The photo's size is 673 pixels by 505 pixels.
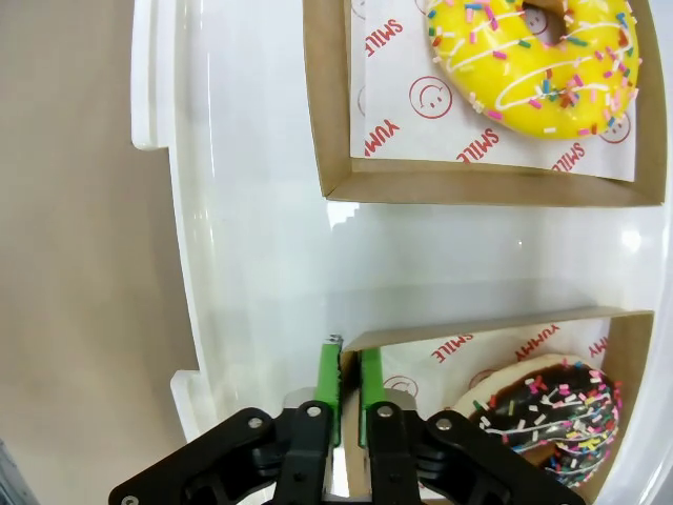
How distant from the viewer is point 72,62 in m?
0.148

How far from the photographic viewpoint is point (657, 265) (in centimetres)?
15.0

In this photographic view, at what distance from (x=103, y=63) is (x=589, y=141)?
0.231 m

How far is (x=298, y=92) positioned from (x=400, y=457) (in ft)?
0.439

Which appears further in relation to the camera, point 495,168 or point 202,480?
point 495,168

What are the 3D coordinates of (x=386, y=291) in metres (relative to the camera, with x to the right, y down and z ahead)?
(0.021, 0.013, 0.162)

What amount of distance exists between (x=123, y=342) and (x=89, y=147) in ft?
0.350

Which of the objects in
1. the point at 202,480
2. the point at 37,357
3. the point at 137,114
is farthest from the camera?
the point at 37,357

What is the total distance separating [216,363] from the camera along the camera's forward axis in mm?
165

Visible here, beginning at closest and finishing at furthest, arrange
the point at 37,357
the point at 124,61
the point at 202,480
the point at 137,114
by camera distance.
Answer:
the point at 202,480 → the point at 137,114 → the point at 124,61 → the point at 37,357

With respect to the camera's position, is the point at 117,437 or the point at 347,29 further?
the point at 117,437

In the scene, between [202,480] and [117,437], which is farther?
[117,437]

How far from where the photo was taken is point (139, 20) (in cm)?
11.7

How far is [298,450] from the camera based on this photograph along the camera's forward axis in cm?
8.6

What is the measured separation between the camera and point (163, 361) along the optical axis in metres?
0.187

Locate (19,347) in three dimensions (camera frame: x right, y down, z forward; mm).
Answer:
(-226, 61, 197)

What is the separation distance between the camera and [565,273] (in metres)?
0.155

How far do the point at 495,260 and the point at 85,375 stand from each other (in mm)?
241

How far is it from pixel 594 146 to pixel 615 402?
0.374 feet

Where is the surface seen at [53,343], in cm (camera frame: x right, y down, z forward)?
(-18.3, 5.2, 19.2)

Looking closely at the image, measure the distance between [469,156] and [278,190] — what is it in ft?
0.260

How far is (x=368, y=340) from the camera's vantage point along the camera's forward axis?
0.517ft

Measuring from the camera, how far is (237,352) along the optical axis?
0.172 meters
